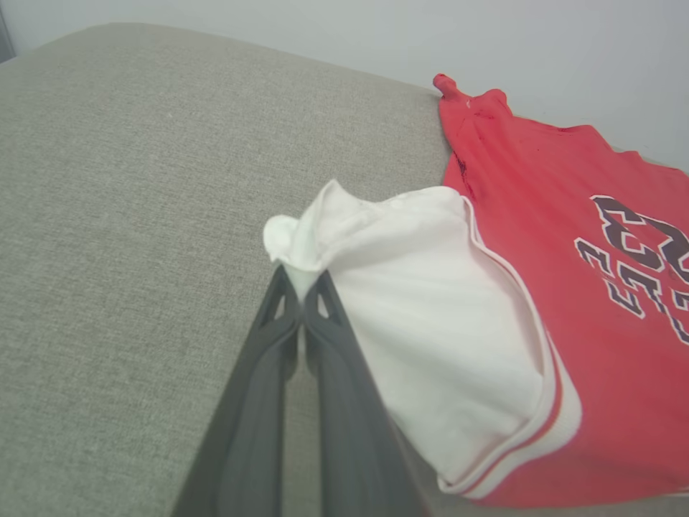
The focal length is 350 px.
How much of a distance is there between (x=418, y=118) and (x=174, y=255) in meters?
0.277

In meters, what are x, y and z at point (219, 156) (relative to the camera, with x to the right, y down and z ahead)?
(-0.087, -0.071, 0.236)

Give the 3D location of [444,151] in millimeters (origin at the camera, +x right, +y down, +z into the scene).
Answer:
(87, -94, 314)

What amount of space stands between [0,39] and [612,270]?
100.3cm

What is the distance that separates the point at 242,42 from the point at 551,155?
0.381m

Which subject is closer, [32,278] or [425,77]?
[32,278]

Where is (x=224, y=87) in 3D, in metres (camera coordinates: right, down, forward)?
(-0.109, -0.155, 0.305)

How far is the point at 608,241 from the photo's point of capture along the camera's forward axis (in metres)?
0.280

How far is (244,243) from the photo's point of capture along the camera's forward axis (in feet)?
0.648

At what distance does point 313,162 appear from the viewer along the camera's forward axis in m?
0.256

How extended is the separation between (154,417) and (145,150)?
171mm

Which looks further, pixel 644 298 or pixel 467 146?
pixel 467 146

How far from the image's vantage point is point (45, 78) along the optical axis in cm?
26.4

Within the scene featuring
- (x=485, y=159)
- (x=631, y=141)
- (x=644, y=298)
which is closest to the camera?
(x=644, y=298)

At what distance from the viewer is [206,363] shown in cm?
15.9

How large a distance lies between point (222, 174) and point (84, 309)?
0.114 metres

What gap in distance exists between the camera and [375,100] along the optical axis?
367 millimetres

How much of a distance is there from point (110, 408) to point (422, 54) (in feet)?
2.122

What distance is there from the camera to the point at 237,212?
20.9cm

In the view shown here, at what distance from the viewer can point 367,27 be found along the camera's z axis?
0.564 meters

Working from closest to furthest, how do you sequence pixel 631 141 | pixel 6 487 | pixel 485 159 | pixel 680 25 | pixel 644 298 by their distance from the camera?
pixel 6 487 → pixel 644 298 → pixel 485 159 → pixel 680 25 → pixel 631 141

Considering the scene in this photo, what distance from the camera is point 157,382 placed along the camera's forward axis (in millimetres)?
150
